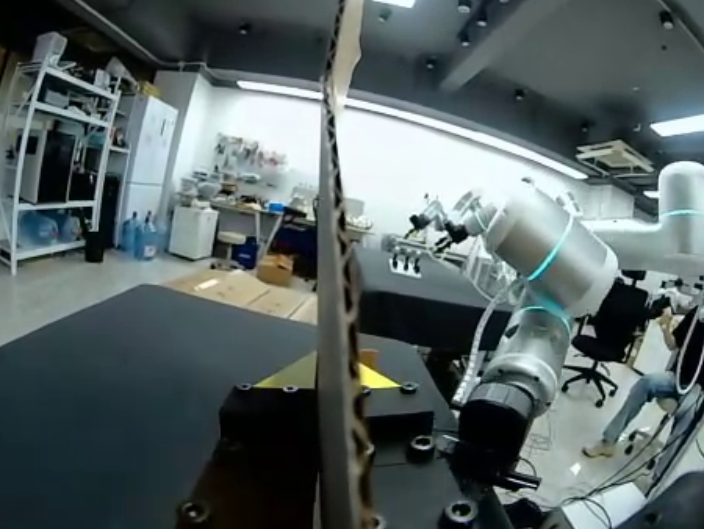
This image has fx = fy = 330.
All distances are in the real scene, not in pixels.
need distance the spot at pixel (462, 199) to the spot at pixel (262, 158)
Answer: Roughly 11.6 feet in a straight line.
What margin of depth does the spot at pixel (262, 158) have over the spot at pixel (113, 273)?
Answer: The spot at pixel (262, 158) sits 7.3 feet further back.
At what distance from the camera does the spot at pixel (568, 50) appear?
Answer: Maybe 8.5 feet.
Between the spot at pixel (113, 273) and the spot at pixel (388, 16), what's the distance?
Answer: Best guess: 12.8 feet.
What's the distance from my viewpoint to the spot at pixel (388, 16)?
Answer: Close to 9.4 feet.
